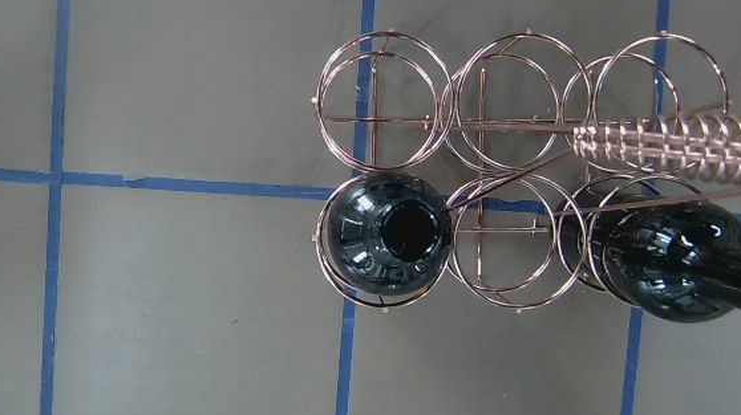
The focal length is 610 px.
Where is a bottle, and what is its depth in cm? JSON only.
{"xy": [389, 228], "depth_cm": 24.7}
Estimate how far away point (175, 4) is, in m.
0.488
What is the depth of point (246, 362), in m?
0.506
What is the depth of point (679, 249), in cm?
33.0
